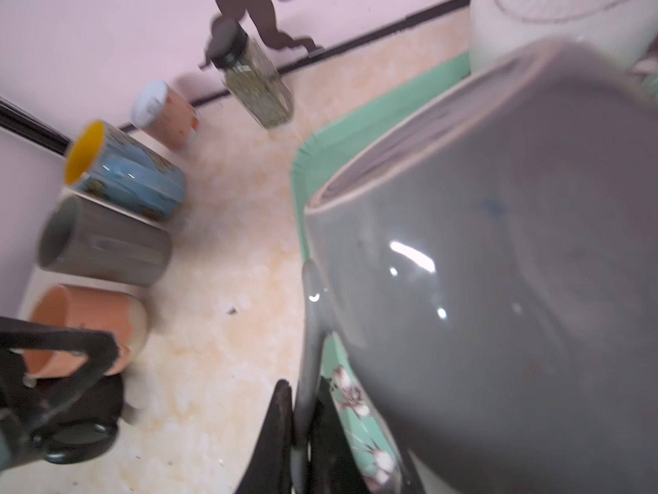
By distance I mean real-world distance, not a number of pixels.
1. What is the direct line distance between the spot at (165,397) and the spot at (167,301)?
The Euclidean distance from the spot at (165,397) to the spot at (167,301) measures 10.1 centimetres.
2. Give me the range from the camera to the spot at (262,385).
Along the camera's viewing axis, the spot at (262,385) is 25.9 centimetres out.
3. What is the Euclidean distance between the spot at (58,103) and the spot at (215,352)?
The distance separating the spot at (58,103) and the spot at (215,352) is roughly 59.0 centimetres.
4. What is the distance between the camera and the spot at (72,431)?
The range from the camera to the spot at (72,431) is 26.4 centimetres.
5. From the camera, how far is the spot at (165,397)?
From the lens, the spot at (165,397) is about 29.7 centimetres away.
